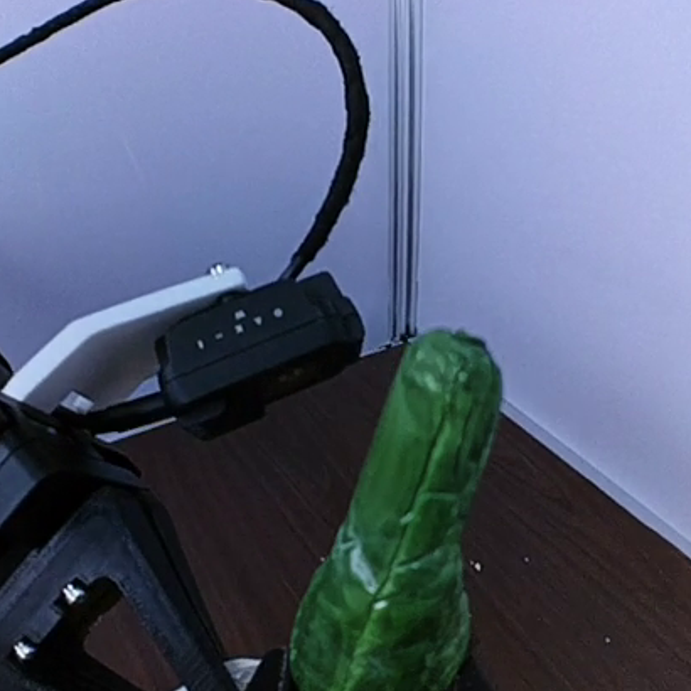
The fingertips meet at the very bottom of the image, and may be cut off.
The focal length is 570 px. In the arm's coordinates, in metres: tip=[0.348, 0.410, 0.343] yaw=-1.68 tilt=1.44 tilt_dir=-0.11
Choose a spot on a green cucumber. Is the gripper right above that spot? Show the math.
Green cucumber: at (381, 627)
Going straight down, the gripper lands at: (371, 673)
Offset right in the image ≈ 0.001 m
Offset up in the image ≈ -0.014 m (measured in the arm's xy plane; from this camera angle, the point appears above the landing spot)
Image right, in the arm's axes = (cos(yaw), sin(yaw)) = (cos(-1.68), sin(-1.68)) = (-0.109, -0.994)
Image up, in the arm's axes = (-sin(yaw), cos(yaw)) = (0.994, -0.109)
Move = offset right · image right + offset up · image up = 0.001 · (-0.109, -0.994) + (-0.014) · (0.994, -0.109) = (-0.014, 0.001) m
New position = tip + move = (0.348, 0.410) + (-0.014, 0.001) = (0.334, 0.411) m
Distance to move = √((-0.014)² + 0.001²) = 0.014 m
Lined up (within 0.02 m)? 0.014 < 0.02, so yes
